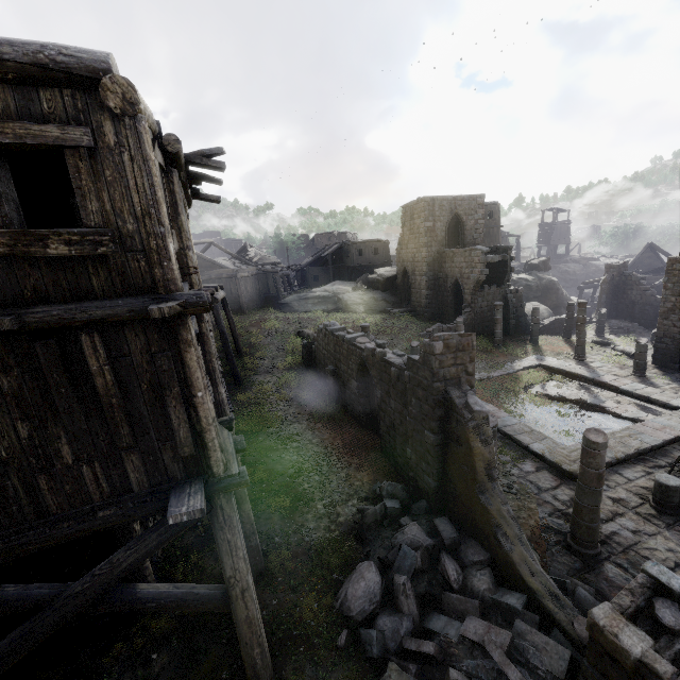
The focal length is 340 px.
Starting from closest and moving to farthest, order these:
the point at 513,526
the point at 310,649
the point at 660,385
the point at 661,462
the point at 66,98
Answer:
the point at 66,98, the point at 310,649, the point at 513,526, the point at 661,462, the point at 660,385

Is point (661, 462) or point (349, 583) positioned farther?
point (661, 462)

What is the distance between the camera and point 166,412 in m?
4.91

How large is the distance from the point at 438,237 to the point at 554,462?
22.1 metres

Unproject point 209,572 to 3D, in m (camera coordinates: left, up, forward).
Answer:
(3.16, -5.64, 8.26)

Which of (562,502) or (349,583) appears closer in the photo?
(349,583)

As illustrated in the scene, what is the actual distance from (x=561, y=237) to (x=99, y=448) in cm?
7049

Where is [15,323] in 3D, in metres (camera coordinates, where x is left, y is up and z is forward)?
(3.70, 0.19, 3.88)

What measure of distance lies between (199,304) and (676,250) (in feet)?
326

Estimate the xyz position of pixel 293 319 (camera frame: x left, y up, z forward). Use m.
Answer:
(4.14, 1.86, 30.45)

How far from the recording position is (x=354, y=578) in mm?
7758

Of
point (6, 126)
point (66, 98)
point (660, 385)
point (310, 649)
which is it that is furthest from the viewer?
point (660, 385)

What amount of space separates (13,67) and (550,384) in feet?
77.2

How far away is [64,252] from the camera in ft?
13.5

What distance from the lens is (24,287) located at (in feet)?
13.5

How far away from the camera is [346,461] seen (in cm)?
1292

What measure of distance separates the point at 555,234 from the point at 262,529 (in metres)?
66.5

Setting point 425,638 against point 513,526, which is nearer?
point 425,638

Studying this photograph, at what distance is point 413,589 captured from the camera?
24.9ft

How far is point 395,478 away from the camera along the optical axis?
1195 cm

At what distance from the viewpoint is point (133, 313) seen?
14.6 ft

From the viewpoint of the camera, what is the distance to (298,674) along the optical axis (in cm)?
623

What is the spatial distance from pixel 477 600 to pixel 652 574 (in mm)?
3045
